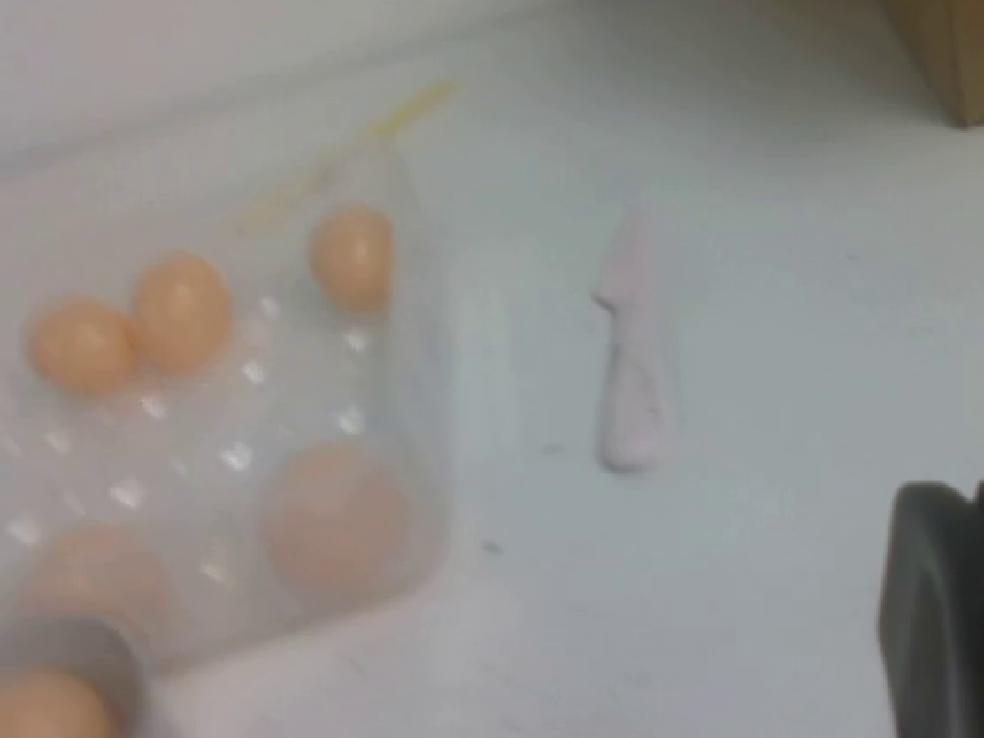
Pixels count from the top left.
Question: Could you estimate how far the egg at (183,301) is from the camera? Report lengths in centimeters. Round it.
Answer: 49 cm

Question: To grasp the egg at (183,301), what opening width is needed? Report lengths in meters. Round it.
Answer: 0.04 m

